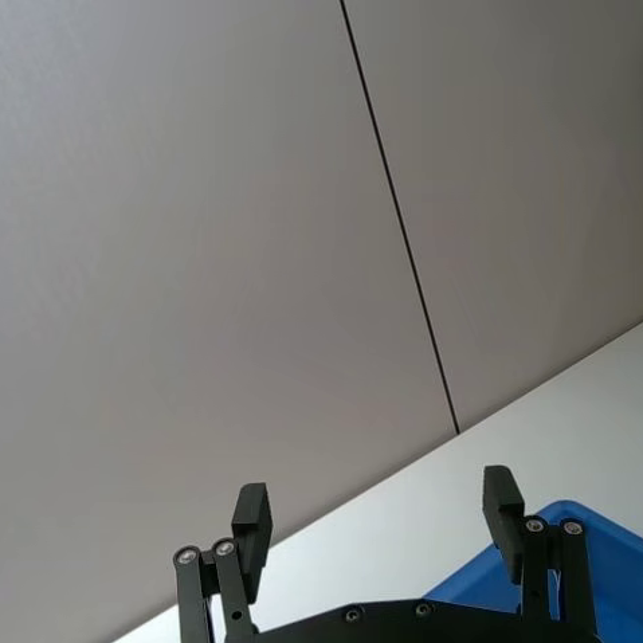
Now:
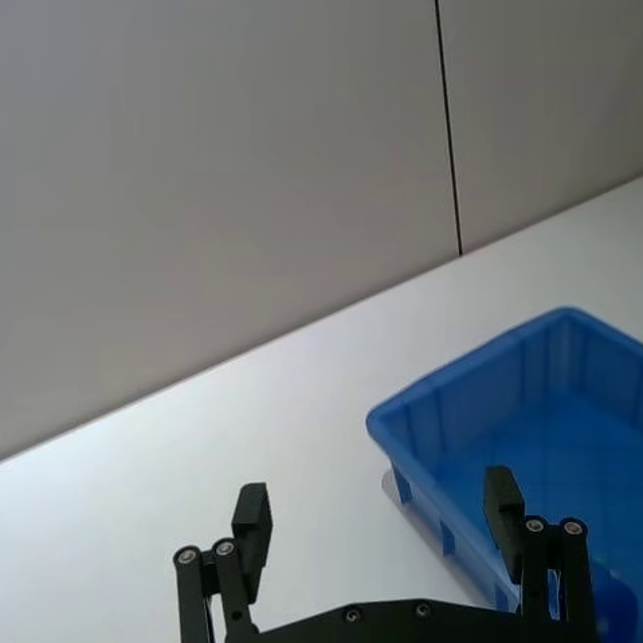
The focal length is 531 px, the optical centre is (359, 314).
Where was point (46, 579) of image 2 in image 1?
out of view
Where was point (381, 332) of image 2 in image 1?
[383, 531]
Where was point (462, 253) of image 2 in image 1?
[458, 430]
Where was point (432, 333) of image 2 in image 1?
[435, 529]
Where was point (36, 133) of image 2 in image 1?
[33, 377]
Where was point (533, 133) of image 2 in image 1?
[510, 309]
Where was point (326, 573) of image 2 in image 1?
out of view
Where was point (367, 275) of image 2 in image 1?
[364, 467]
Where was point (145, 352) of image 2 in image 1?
[137, 579]
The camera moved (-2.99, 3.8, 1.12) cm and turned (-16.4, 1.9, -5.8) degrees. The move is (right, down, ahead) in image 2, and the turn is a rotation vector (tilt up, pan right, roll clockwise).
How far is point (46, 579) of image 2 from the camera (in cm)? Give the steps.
In image 1: out of view, so can't triangulate
Depth: about 34.8 cm
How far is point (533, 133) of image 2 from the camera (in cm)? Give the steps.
In image 1: (510, 309)
Lens distortion: small
Corrected for the turn = (510, 309) rotated by (16.4, -1.9, 5.8) degrees = (504, 169)
Shift in y = 169 - 133 = 36 px
Pixels from centre = 169 - 314 = -145 px
Depth = (focal length * move down - pixels from centre * move ahead) / shift = (531 * 3.8 - (-145) * 1.12) / 36 = (2017.8 - (-162.4)) / 36 = 2180.2 / 36 = 60.6 cm
